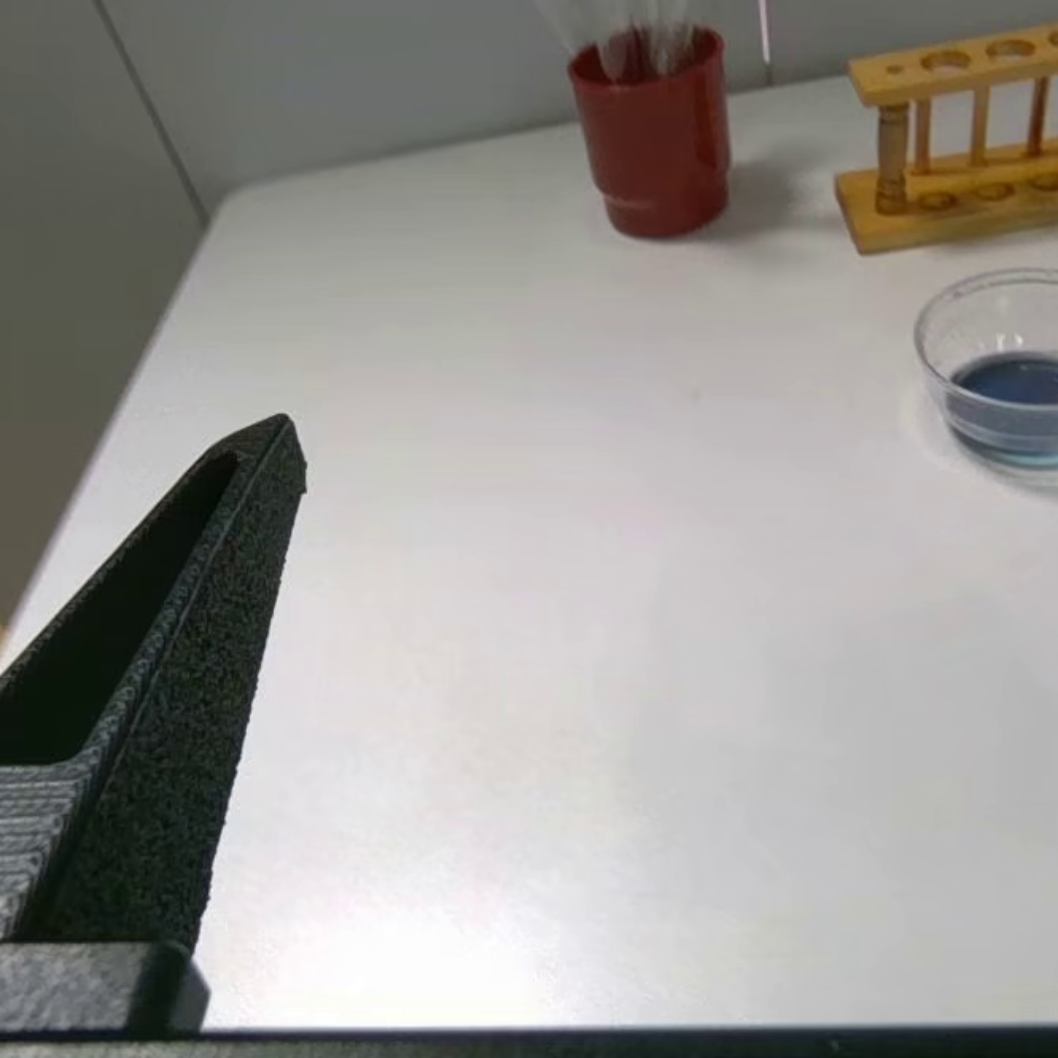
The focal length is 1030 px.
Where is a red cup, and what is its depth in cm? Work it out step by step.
Position in the image: (653, 121)
Opposite edges: (648, 75), (673, 234)
Size in pixels = √((673 - 648)² + (234 - 75)²) = 161 px
Actual size ≈ 8.5 cm
Depth = focal length · actual size / size in pixels = 1030 · 8.5 / 161 = 54.4 cm
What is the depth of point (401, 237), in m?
0.602
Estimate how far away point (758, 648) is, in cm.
35.1
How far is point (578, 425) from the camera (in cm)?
45.4
